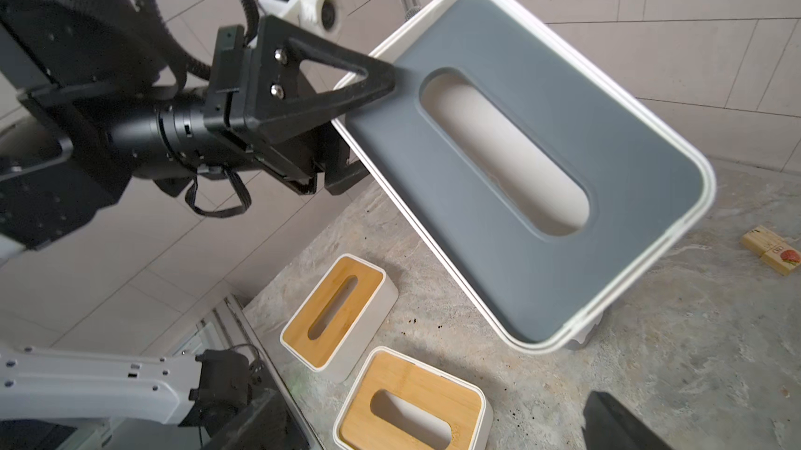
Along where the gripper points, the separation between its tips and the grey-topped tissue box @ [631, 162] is 100 millimetres.
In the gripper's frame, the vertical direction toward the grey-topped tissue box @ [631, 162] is up.
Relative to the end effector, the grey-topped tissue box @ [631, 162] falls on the right.
